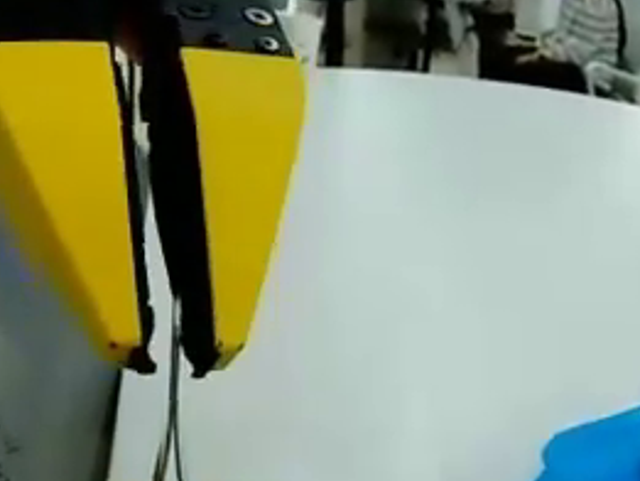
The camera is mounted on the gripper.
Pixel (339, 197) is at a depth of 40.8 cm.
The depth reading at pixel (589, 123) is 66.1 cm.
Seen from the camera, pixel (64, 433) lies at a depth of 20.5 cm.
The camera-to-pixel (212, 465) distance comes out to 21.1 cm.
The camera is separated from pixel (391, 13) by 242.4 cm.
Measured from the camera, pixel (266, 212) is 6.6 cm away.
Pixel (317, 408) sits 24.5 cm from the camera.
